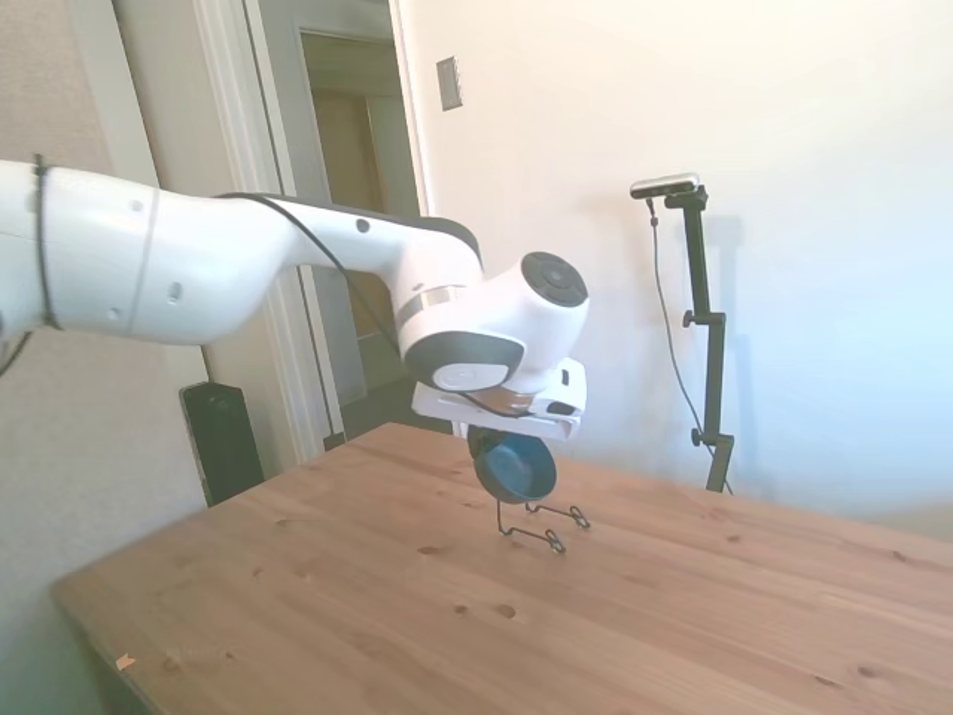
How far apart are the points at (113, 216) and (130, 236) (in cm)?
1.5
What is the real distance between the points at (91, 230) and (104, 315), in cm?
5.5
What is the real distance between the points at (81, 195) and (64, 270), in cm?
4.9
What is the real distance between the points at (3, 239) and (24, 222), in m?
0.015
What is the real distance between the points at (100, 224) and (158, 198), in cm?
4.4
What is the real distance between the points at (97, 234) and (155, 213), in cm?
3.8
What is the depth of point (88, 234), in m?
0.362
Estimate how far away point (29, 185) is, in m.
0.356
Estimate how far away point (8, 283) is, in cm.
34.7
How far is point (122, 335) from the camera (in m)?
0.409
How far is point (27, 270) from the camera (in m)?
0.351
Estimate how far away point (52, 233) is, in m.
0.354
